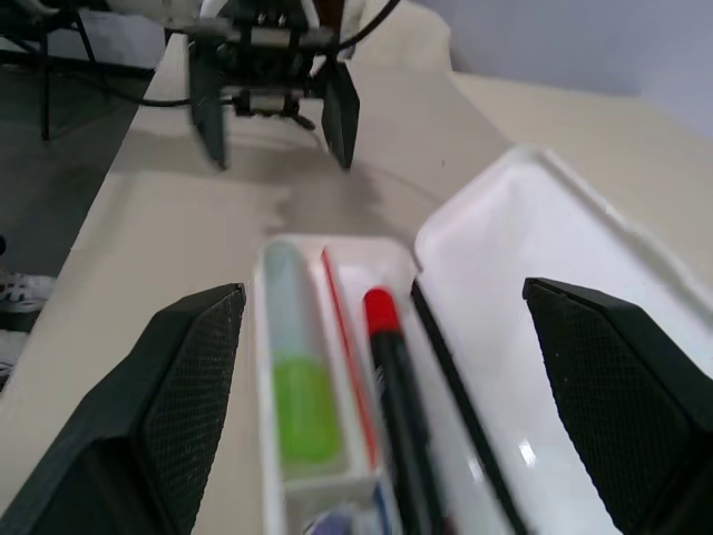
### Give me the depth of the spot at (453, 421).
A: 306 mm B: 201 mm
B

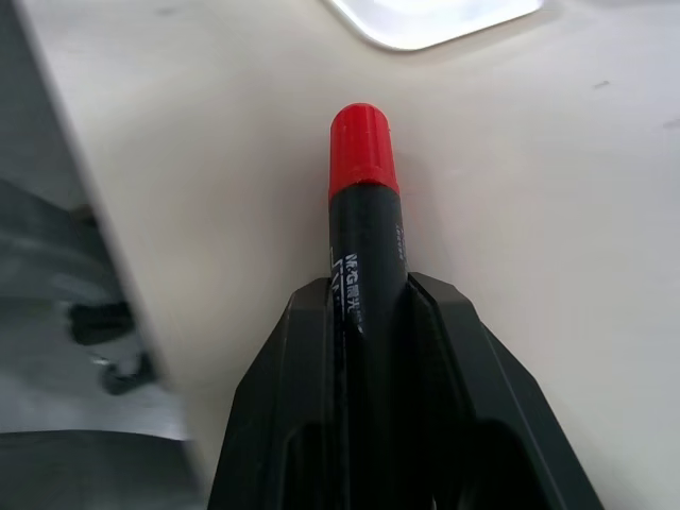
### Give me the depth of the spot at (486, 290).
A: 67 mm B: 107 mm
B

